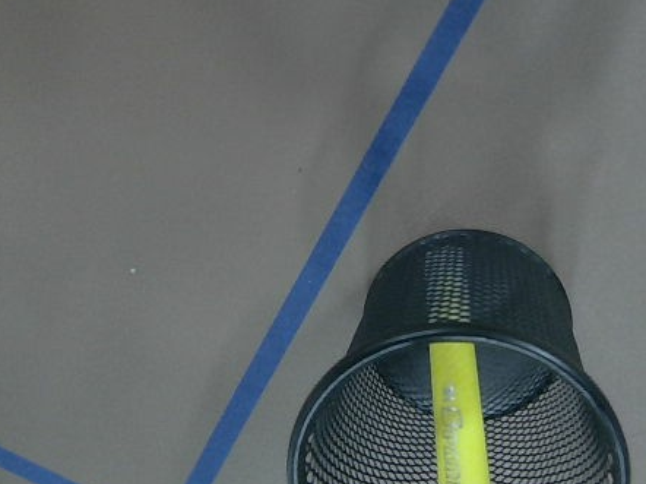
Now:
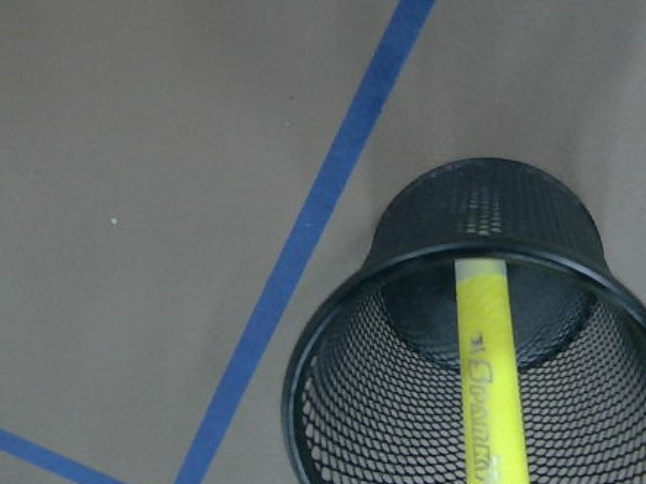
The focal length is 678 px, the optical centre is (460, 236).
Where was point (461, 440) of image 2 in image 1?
[435, 476]
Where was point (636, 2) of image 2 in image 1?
[605, 103]
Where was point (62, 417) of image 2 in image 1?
[72, 445]
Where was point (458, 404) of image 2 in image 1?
[436, 447]
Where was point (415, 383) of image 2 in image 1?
[400, 428]
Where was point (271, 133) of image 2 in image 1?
[280, 200]
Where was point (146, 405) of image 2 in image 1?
[151, 437]
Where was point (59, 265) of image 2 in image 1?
[80, 307]
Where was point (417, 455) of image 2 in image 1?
out of view
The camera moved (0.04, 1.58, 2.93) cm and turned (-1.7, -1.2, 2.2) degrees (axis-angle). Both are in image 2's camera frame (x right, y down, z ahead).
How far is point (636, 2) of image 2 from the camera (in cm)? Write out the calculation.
Same point in image 1: (605, 103)
Lens distortion: small
With the camera's turn undone = (605, 103) rotated by (1.7, 1.2, -2.2) degrees = (615, 75)
Shift in y = 75 - 2 = 73 px
Pixels from centre = 75 - 236 = -161 px
Depth = (focal length * move down - pixels from centre * move ahead) / shift = (678 * 1.58 - (-161) * 2.93) / 73 = (1071.24 - (-471.73)) / 73 = 1542.97 / 73 = 21.1 cm
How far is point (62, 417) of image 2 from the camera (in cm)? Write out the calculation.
Same point in image 1: (72, 445)
Lens distortion: small
With the camera's turn undone = (72, 445) rotated by (1.7, 1.2, -2.2) degrees = (102, 435)
Shift in x = 102 - 62 = 40 px
Pixels from centre = 102 - 460 = -358 px
Depth = (focal length * move right - pixels from centre * move ahead) / shift = (678 * 0.04 - (-358) * 2.93) / 40 = (27.12 - (-1048.94)) / 40 = 1076.06 / 40 = 26.9 cm
